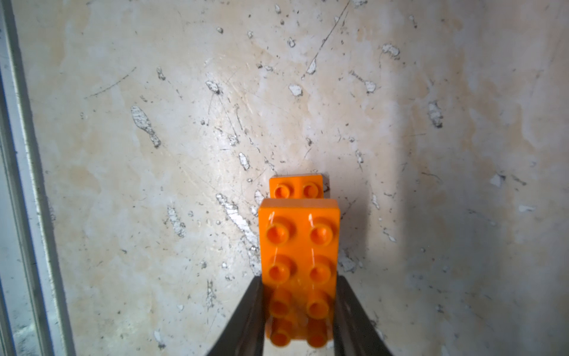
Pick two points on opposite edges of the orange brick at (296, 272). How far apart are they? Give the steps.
Actual span ≈ 2.8 cm
Edges: (261, 272), (336, 272)
Span in the image = 336 - 261 = 75 px
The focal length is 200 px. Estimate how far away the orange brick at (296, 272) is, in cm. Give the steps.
Distance = focal length * actual span / span in the image = 200 * 2.8 / 75 = 7.5 cm
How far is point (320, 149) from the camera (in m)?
0.123
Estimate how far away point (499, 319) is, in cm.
12.7
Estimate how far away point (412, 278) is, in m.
0.127
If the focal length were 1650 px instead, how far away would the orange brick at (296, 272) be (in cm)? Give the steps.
Distance = focal length * actual span / span in the image = 1650 * 2.8 / 75 = 61.6 cm
